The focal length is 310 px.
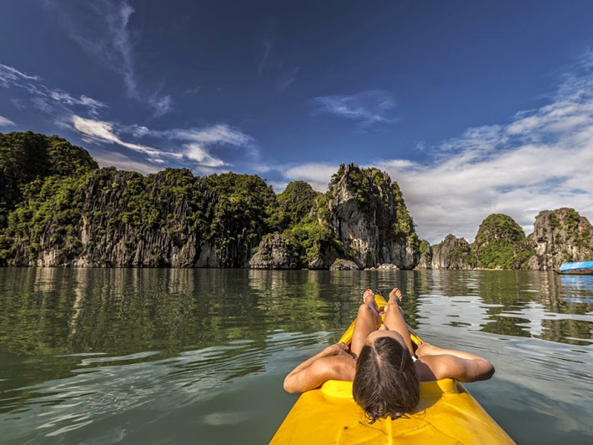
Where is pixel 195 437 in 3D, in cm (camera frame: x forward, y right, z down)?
(277, -91, 193)

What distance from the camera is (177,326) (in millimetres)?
7682

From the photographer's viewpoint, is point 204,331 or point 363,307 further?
point 204,331

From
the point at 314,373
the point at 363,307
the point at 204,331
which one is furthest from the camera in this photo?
the point at 204,331

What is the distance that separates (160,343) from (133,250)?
254ft

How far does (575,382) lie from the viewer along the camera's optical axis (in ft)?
13.6

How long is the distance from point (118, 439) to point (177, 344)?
343 centimetres

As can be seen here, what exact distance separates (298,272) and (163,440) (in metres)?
48.3

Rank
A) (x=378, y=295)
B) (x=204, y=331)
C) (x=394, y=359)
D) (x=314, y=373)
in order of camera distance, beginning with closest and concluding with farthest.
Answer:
(x=394, y=359) → (x=314, y=373) → (x=204, y=331) → (x=378, y=295)

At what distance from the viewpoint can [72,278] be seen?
1043 inches

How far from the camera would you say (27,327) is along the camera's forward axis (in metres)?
7.22

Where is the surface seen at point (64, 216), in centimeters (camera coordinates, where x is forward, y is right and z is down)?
(7664, -5746, -128)

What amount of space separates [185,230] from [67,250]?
26884 mm

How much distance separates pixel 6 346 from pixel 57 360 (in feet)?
5.47

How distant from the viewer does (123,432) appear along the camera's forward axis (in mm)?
2838

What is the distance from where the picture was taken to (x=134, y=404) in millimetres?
3420

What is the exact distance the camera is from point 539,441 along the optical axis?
2747mm

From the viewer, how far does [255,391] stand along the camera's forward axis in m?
3.82

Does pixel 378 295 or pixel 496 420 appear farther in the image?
pixel 378 295

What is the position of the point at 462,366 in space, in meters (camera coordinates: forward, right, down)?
(2.69, 1.45, 1.27)

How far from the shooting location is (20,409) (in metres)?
3.30

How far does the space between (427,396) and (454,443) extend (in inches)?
28.4

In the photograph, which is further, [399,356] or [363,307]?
[363,307]
